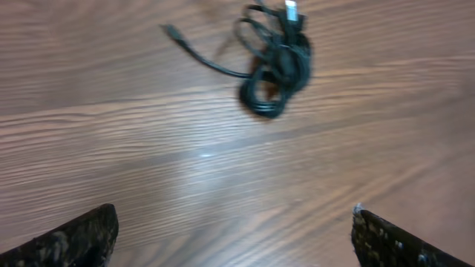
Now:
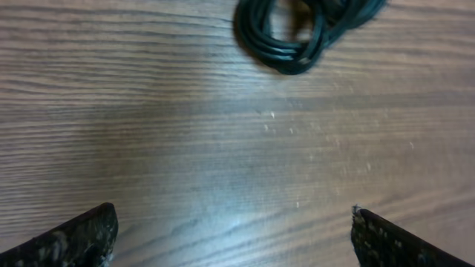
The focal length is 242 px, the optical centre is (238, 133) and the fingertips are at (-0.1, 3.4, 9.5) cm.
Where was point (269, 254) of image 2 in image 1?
[284, 244]
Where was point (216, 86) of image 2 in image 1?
[234, 133]
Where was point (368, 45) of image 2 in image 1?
[310, 98]
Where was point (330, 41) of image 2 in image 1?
[286, 99]
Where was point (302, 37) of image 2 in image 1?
[273, 99]
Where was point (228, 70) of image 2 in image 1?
[238, 122]
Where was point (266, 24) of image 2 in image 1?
[253, 96]
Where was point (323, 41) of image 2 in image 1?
[283, 99]
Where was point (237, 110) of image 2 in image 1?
[248, 144]
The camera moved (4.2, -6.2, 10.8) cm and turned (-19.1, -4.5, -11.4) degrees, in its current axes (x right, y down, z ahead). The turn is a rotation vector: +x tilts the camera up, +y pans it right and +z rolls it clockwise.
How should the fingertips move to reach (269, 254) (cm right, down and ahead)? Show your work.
Match in image 1: (284, 244)
Lens distortion: small
Without the rotation = (284, 244) rotated by (19.1, 4.5, 11.4) degrees = (285, 166)
Disparity in y = 166 - 254 = -88 px
Pixels from centre = 166 - 133 = 33 px
Depth = (focal length * move down - pixels from centre * move ahead) / disparity = (242 * (-6.2) - 33 * 10.8) / (-88) = (-1500.4 - 356.4) / (-88) = -1856.8 / (-88) = 21.1 cm
Right of the camera = (x - centre x) * depth / focal length = (269 - 238) * 21.1 / 242 = 2.7 cm
Down from the camera = (y - centre y) * depth / focal length = (254 - 133) * 21.1 / 242 = 10.6 cm
Offset = (right, down, depth) - fingertips = (2.7, 10.6, 21.1) - (-0.1, 3.4, 9.5) = (2.8, 7.2, 11.6) cm
If I closed now, would that point be between the fingertips? no
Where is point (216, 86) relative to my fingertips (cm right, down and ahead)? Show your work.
Match in image 1: (234, 133)
Lens distortion: small
Without the rotation = (234, 133) rotated by (19.1, 4.5, 11.4) degrees = (262, 51)
Disparity in x = 262 - 216 = 46 px
Pixels from centre = 262 - 238 = 24 px
Depth = (focal length * move right - pixels from centre * move ahead) / disparity = (242 * 4.2 - 24 * 10.8) / 46 = (1016.4 - 259.2) / 46 = 757.2 / 46 = 16.5 cm
Right of the camera = (x - centre x) * depth / focal length = (216 - 238) * 16.5 / 242 = -1.5 cm
Down from the camera = (y - centre y) * depth / focal length = (86 - 133) * 16.5 / 242 = -3.2 cm
Offset = (right, down, depth) - fingertips = (-1.5, -3.2, 16.5) - (-0.1, 3.4, 9.5) = (-1.4, -6.6, 7.0) cm
If I closed now, would that point be between the fingertips? no
